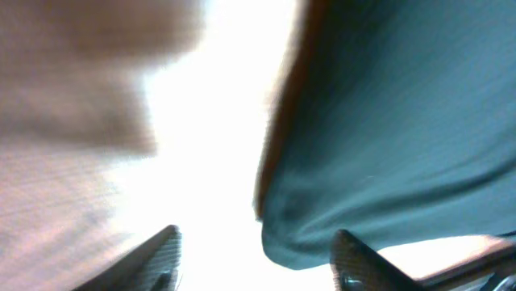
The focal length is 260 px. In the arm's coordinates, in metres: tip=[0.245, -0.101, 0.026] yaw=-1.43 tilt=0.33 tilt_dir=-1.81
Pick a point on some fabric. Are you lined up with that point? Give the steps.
Fabric: pixel (395, 173)
Going straight down, the gripper lands at: (234, 176)
Offset right in the picture ≈ 0.087 m
Offset up in the picture ≈ -0.009 m
Picture right, in the arm's axes = (cos(yaw), sin(yaw)) = (cos(-1.43), sin(-1.43)) = (0.140, -0.990)
Picture up, in the arm's axes = (-sin(yaw), cos(yaw)) = (0.990, 0.140)
Move = offset right * picture right + offset up * picture up = 0.087 * (0.140, -0.990) + (-0.009) * (0.990, 0.140) = (0.003, -0.087) m
Goal = tip + move = (0.245, -0.101) + (0.003, -0.087) = (0.248, -0.188) m
Distance to move = sqrt(0.003^2 + (-0.087)^2) = 0.087 m
Lined up (within 0.02 m)? 0.087 >= 0.02, so no
